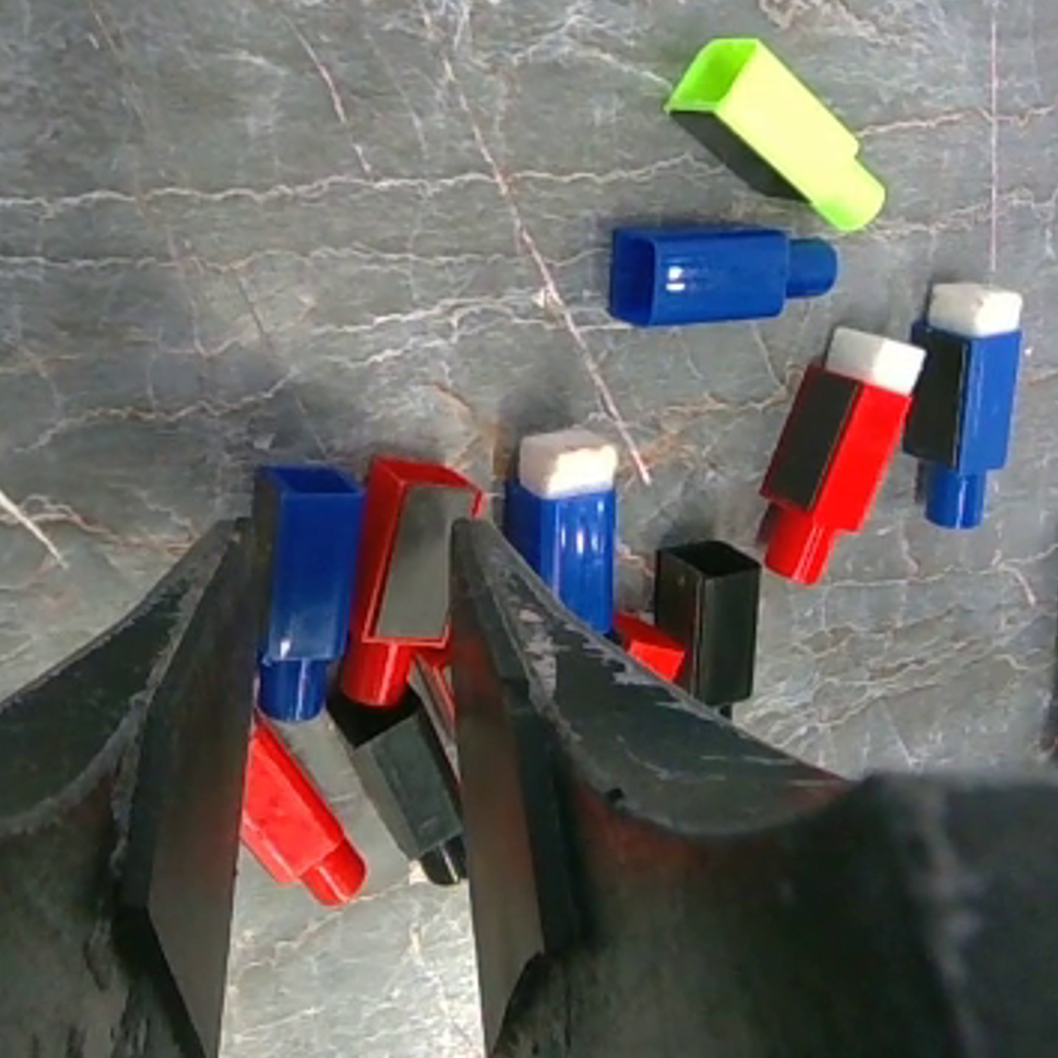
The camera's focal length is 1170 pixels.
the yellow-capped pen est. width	14 mm.
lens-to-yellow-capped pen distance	156 mm.
